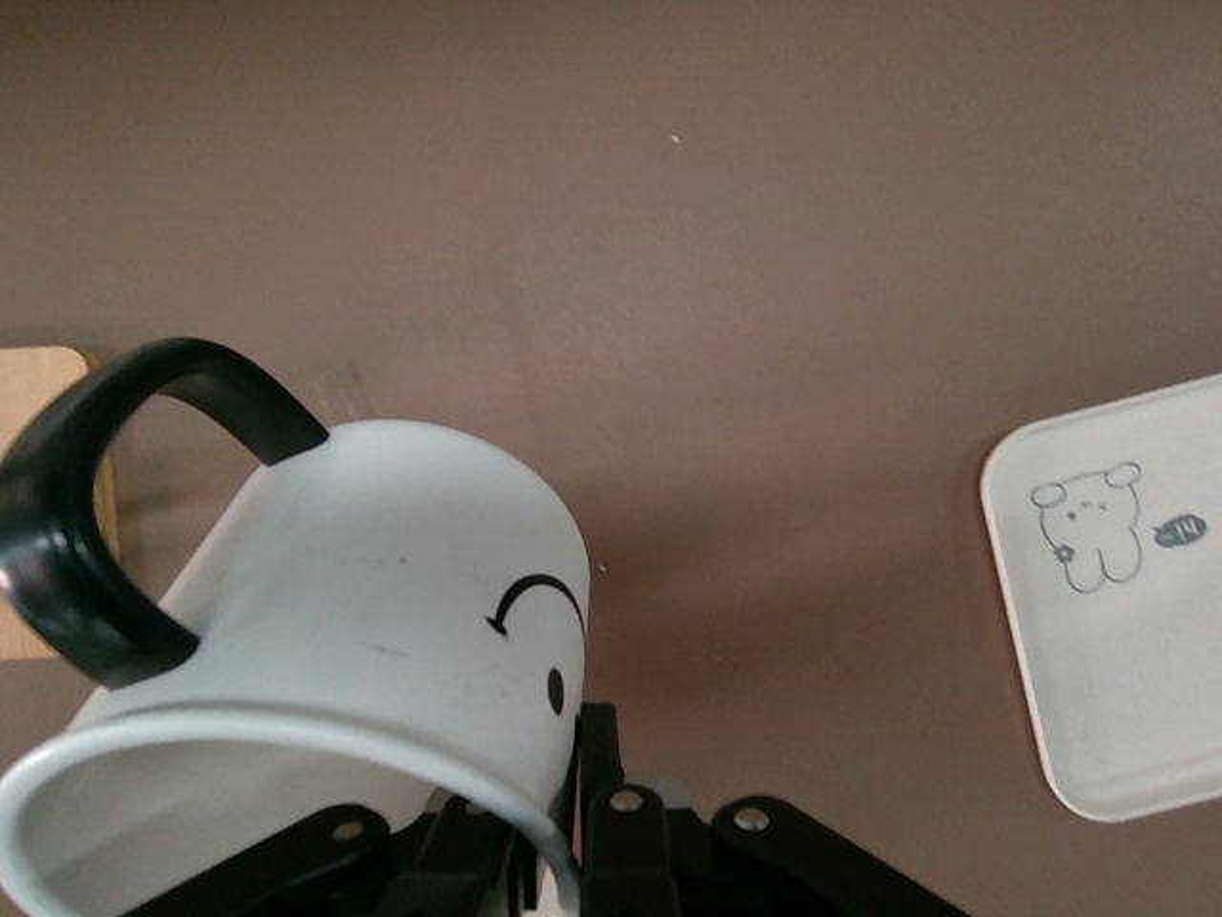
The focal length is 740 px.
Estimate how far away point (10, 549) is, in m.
0.098
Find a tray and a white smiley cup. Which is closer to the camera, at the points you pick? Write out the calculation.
Tray: at (1100, 497), depth ~ 38.7 cm
White smiley cup: at (367, 640), depth ~ 11.2 cm
Compare the depths: 11.2 < 38.7
Closer to the camera: white smiley cup
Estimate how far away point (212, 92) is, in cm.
37.4
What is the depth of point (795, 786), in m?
0.400
